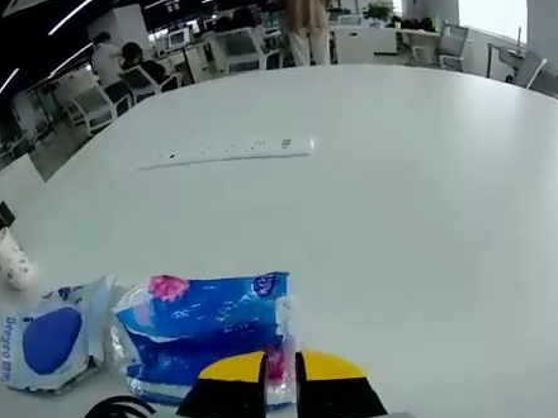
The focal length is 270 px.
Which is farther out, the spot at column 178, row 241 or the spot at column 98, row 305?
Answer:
The spot at column 178, row 241
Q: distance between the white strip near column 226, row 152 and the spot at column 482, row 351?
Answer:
About 390mm
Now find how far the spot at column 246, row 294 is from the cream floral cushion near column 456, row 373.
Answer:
There isn't a cream floral cushion in this view.
